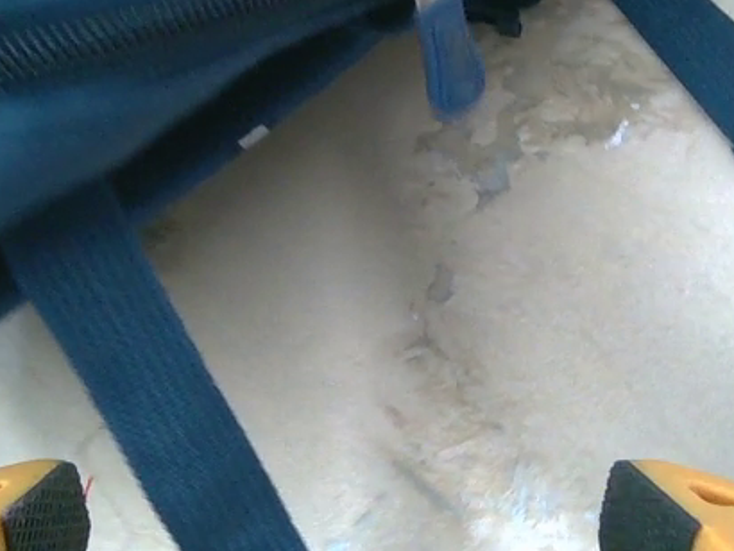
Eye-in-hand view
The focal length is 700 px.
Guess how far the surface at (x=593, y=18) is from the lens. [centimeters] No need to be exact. ~26 cm.
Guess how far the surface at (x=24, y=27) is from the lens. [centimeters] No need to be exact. ~11 cm.
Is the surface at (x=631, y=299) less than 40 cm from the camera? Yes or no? Yes.
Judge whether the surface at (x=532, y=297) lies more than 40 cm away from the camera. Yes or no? No.
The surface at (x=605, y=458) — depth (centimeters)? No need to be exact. ~19 cm.
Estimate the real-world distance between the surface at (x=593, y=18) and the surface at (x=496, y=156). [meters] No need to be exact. ~0.07 m.
